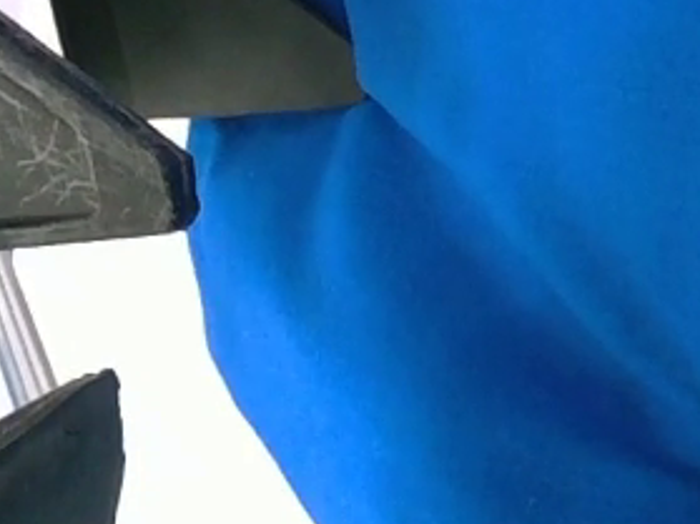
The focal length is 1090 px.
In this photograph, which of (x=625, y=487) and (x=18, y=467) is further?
(x=625, y=487)

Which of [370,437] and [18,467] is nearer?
[18,467]

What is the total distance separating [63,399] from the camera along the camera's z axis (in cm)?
13.9

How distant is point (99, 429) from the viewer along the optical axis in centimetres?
14.3

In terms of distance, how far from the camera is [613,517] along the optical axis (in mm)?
151

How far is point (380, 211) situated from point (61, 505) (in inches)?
3.78

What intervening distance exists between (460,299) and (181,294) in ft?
0.69

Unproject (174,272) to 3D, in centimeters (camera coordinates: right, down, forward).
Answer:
(-6.1, 0.4, 38.6)

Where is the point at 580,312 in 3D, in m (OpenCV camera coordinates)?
(0.035, 0.008, 0.161)

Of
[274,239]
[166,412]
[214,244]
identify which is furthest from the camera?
[166,412]

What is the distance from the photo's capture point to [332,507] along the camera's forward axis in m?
0.21

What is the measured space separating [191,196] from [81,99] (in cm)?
2.1

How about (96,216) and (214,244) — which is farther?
(214,244)

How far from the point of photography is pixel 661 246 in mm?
141

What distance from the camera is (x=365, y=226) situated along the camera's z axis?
0.676 feet

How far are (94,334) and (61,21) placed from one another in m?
0.26

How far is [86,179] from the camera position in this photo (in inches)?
6.48

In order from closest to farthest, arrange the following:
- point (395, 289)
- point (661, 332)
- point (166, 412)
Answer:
1. point (661, 332)
2. point (395, 289)
3. point (166, 412)

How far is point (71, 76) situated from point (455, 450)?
0.268 feet

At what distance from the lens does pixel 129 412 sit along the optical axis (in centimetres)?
45.3

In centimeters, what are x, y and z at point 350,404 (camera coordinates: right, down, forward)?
(0.0, 2.7, 20.1)

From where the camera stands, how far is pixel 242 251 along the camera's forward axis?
0.796 ft

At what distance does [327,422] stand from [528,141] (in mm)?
74
